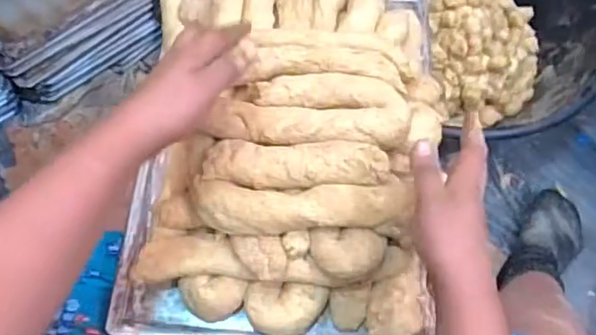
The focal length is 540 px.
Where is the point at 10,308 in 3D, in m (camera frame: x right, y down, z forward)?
(-0.167, 0.082, 0.316)

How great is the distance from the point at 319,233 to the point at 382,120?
0.399 feet

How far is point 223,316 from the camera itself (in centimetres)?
51.0

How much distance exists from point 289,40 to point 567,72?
61.9cm

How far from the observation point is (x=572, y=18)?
994 millimetres

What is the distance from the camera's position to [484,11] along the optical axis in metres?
0.965

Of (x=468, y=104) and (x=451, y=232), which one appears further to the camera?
(x=468, y=104)

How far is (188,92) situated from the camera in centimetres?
40.0

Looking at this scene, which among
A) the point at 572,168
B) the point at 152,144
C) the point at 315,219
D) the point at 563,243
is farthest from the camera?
the point at 572,168

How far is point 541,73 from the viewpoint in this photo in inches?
39.91

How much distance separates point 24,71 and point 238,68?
23.81 inches

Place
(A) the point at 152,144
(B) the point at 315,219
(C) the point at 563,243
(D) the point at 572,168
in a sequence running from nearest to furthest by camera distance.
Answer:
1. (A) the point at 152,144
2. (B) the point at 315,219
3. (C) the point at 563,243
4. (D) the point at 572,168

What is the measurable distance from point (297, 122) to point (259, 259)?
0.429ft

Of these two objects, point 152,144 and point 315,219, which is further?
point 315,219

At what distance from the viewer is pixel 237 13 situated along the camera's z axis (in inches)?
23.10

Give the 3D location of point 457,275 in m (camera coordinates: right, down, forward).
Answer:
(0.112, 0.076, 0.392)

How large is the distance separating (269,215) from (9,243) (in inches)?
8.48

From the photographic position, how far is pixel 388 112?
1.725 feet

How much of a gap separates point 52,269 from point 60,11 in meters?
0.704

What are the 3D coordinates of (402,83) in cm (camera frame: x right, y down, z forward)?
(10.5, -8.4, 55.0)

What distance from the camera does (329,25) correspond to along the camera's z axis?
598 millimetres

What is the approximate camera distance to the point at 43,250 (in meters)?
0.332

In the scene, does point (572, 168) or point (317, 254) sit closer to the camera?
point (317, 254)
